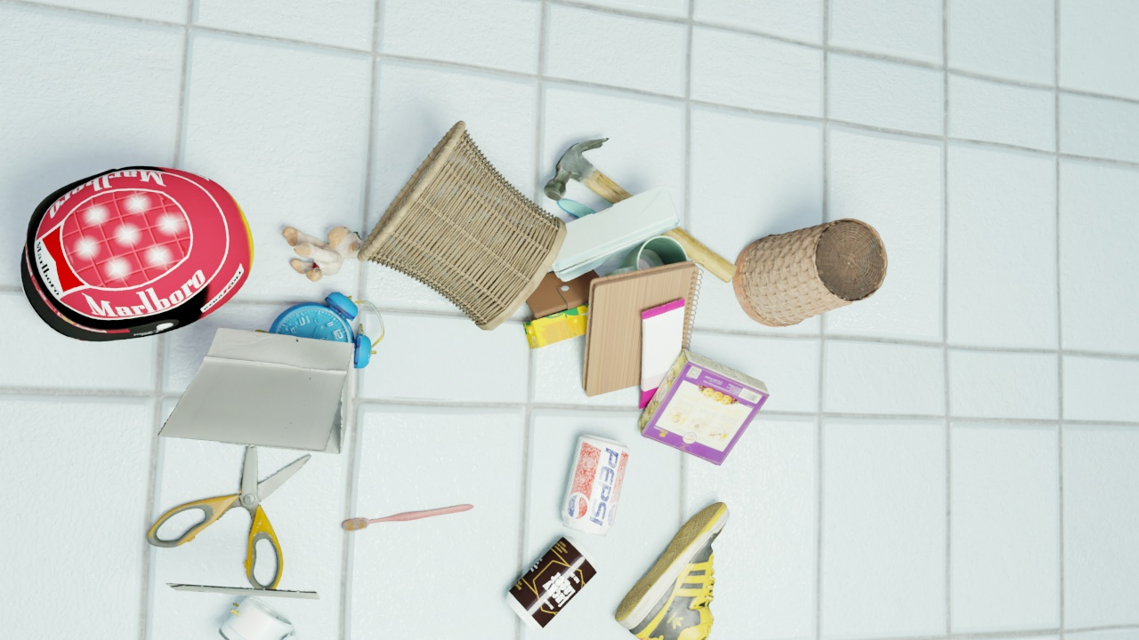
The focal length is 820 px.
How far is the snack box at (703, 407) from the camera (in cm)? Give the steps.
Edges: (656, 389), (746, 428)
Actual size parallel to the image plane ~ 14.7 cm
Size in the image = sqrt((746 - 656)**2 + (428 - 389)**2) = 98 px
Depth = focal length * actual size / size in the image = 820 * 14.7 / 98 = 123.0 cm
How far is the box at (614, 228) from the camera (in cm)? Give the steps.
Edges: (550, 268), (677, 210)
Actual size parallel to the image plane ~ 20.1 cm
Size in the image = sqrt((677 - 550)**2 + (268 - 210)**2) = 140 px
Depth = focal length * actual size / size in the image = 820 * 20.1 / 140 = 117.7 cm
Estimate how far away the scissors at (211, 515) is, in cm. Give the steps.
Edges: (149, 542), (309, 455)
Actual size parallel to the image plane ~ 24.2 cm
Size in the image = sqrt((309 - 149)**2 + (542 - 455)**2) = 182 px
Depth = focal length * actual size / size in the image = 820 * 24.2 / 182 = 109.0 cm
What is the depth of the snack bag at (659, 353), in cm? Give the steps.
Edges: (648, 309), (645, 407)
Actual size parallel to the image plane ~ 14.5 cm
Size in the image = sqrt((648 - 645)**2 + (407 - 309)**2) = 98 px
Depth = focal length * actual size / size in the image = 820 * 14.5 / 98 = 121.3 cm
